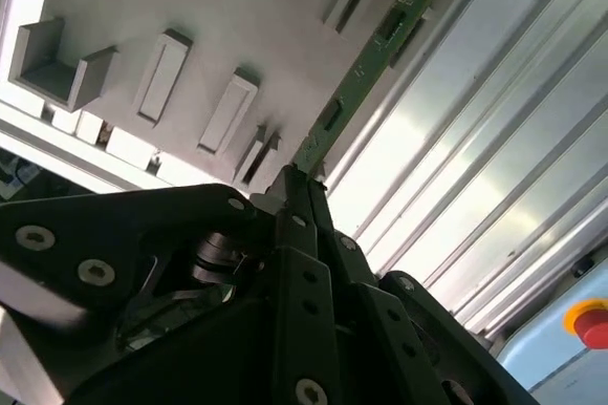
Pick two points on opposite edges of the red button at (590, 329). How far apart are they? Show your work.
Actual span ≈ 2.8 cm
Edge pixels: (590, 310), (590, 348)
Span in the image = 348 - 310 = 38 px
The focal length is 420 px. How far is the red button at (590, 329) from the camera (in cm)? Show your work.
Distance = focal length × actual span / span in the image = 420 × 2.8 / 38 = 30.9 cm
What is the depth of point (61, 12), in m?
0.247
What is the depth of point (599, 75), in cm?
25.6
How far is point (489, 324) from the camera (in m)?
0.367
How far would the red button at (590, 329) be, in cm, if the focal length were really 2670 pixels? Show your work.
Distance = focal length × actual span / span in the image = 2670 × 2.8 / 38 = 196.7 cm
